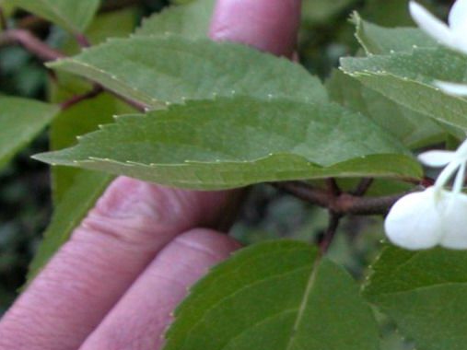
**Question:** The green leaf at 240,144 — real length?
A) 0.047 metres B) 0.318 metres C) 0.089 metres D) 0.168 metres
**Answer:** C

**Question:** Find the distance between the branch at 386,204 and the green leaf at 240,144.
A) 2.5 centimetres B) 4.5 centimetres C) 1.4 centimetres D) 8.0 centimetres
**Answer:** B

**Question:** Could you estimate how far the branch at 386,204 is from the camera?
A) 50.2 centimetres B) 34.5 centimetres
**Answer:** B

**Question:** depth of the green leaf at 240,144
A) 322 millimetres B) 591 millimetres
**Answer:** A

